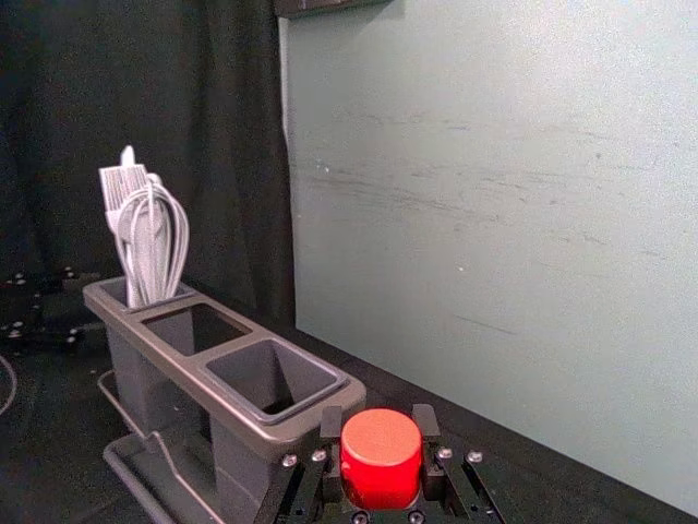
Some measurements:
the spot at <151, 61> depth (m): 0.81
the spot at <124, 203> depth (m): 0.28
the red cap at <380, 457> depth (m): 0.13
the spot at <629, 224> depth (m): 0.57
